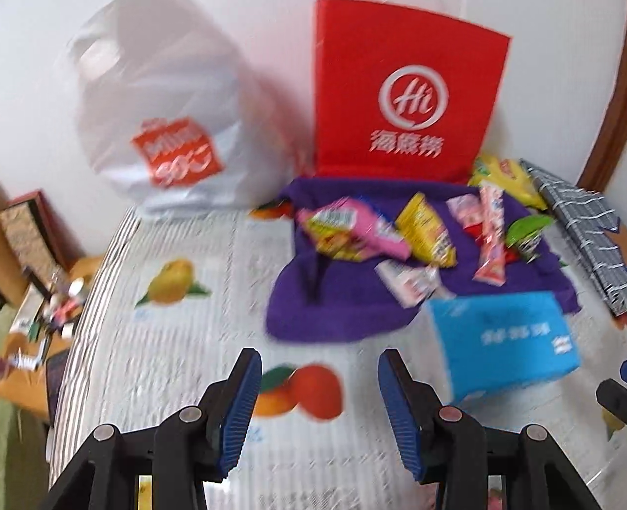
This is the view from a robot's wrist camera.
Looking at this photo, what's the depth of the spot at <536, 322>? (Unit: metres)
It's about 0.211 metres away.
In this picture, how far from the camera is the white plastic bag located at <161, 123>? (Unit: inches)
About 10.6 inches from the camera.
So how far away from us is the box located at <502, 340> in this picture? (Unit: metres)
It's about 0.201 metres away.
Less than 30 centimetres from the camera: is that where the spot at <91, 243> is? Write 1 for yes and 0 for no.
0
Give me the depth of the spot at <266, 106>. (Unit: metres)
It's about 0.336 metres away.
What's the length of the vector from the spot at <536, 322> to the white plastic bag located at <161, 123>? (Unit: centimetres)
It's about 41.2 centimetres.
